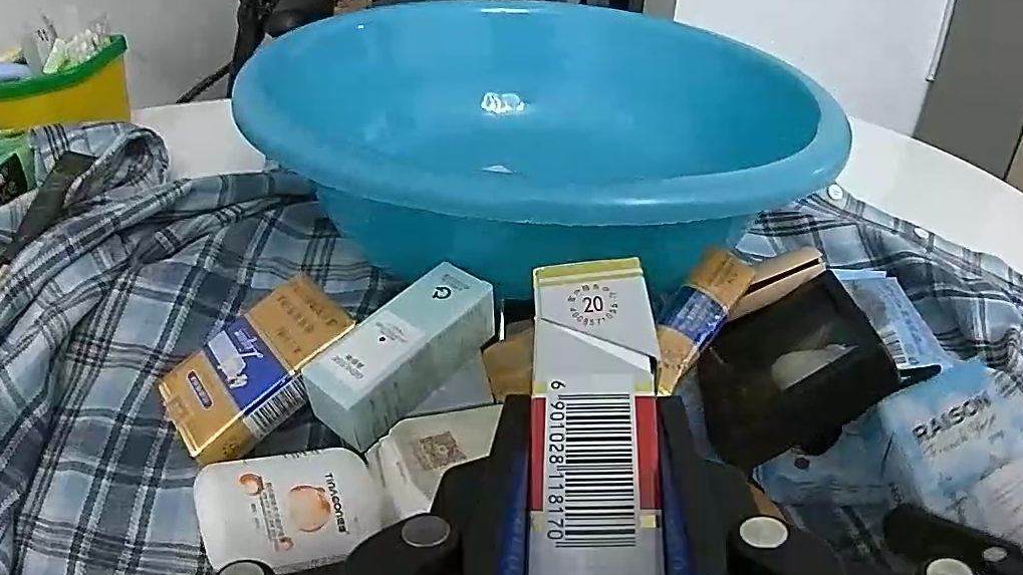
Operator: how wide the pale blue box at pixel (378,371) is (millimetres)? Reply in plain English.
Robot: Side to side, the width of the pale blue box at pixel (378,371) is about 37 millimetres.
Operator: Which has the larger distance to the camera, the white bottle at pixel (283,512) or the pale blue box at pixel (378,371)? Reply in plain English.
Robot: Between the white bottle at pixel (283,512) and the pale blue box at pixel (378,371), the one lying at greater depth is the pale blue box.
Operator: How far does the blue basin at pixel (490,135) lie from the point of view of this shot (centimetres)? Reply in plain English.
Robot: The estimated depth of the blue basin at pixel (490,135) from the camera is 45.2 centimetres.
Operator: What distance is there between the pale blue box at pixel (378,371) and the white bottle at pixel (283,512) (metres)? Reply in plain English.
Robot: Straight-line distance, the pale blue box at pixel (378,371) to the white bottle at pixel (283,512): 0.062 metres.
